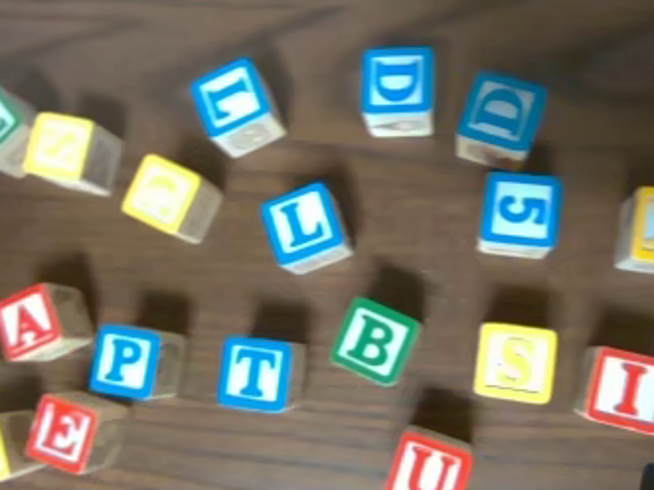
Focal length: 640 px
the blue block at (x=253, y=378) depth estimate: 11.0 inches
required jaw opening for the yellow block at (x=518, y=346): 1.2 inches
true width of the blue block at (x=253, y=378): 1.3 inches
